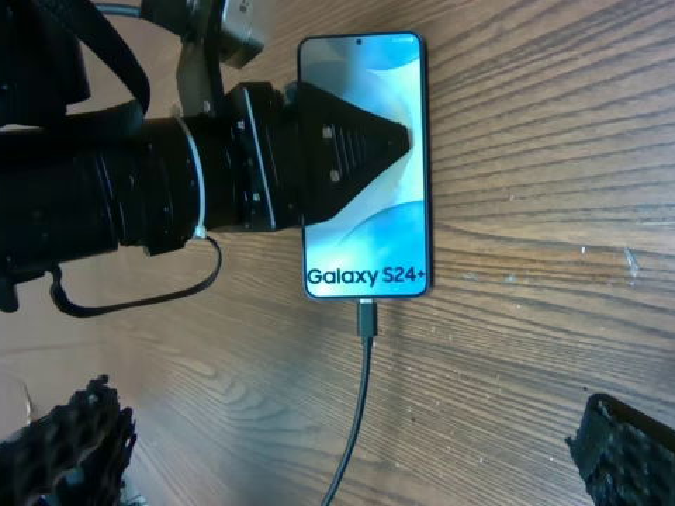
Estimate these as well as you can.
Q1. How far are the tips of the gripper jaws from the phone, in cm?
A1. 18.6 centimetres

